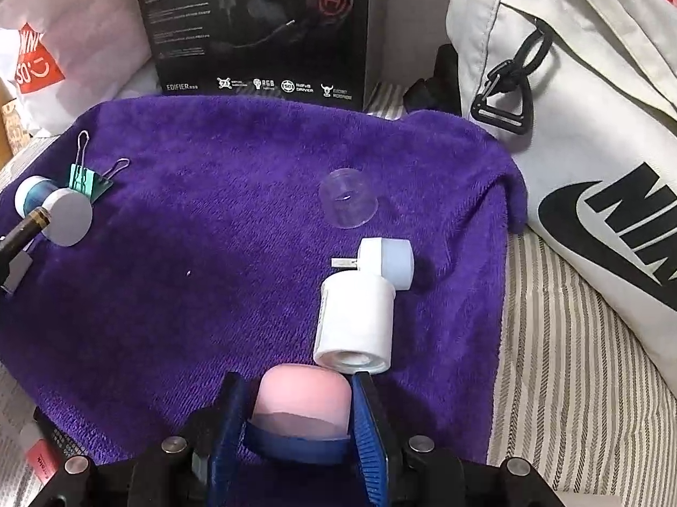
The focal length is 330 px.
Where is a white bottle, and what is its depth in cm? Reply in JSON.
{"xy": [355, 322], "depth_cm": 11.1}
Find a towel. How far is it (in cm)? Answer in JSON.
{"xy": [210, 174], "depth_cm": 20.0}
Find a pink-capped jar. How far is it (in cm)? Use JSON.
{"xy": [304, 395], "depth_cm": 10.4}
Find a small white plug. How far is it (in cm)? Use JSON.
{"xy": [390, 260], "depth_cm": 12.9}
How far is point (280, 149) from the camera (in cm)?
19.6
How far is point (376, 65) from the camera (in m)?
0.235
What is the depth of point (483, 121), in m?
0.128
